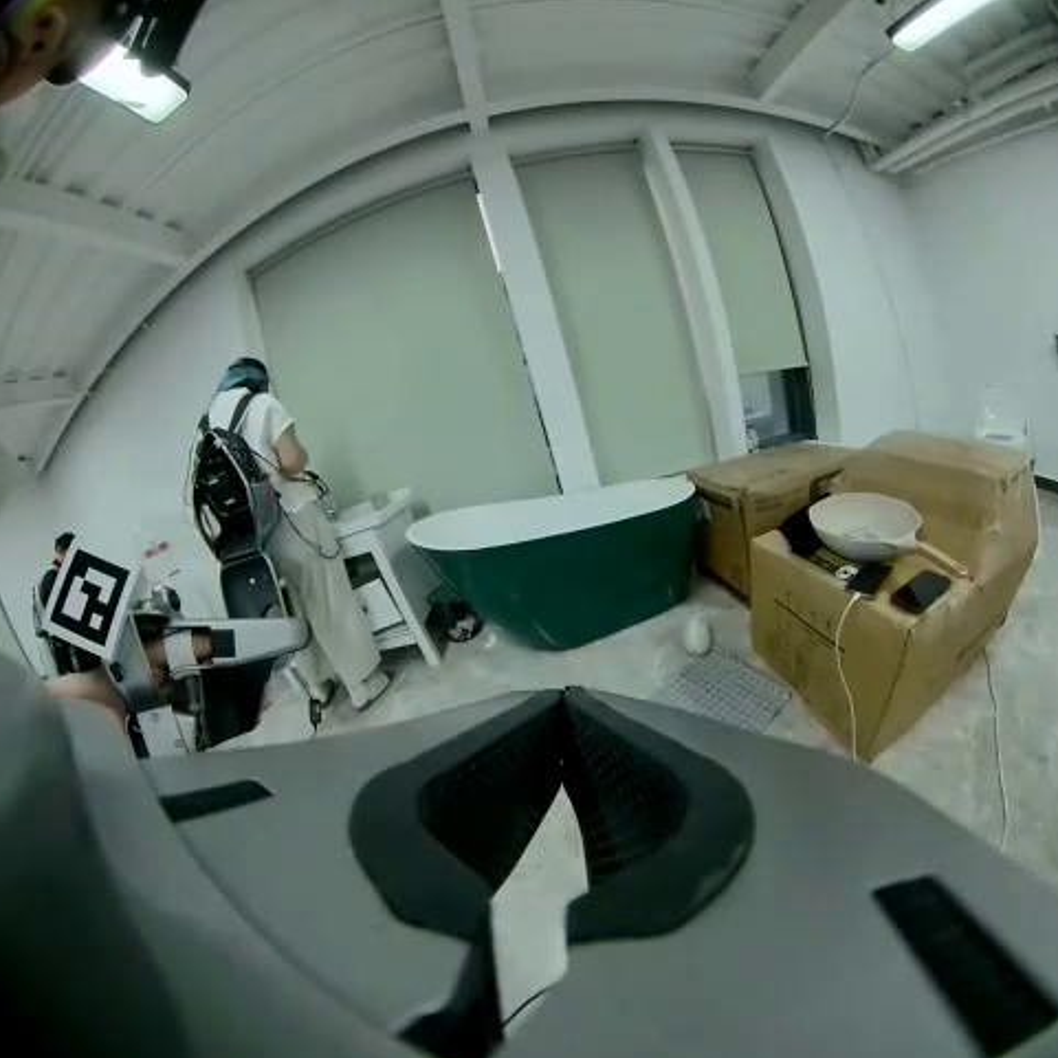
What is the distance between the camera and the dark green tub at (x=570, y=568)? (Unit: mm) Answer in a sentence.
Along the camera's viewing axis, the dark green tub at (x=570, y=568) is 1221 millimeters out.

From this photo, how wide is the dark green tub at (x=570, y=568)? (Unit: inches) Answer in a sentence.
For the dark green tub at (x=570, y=568), the width is 38.9 inches.

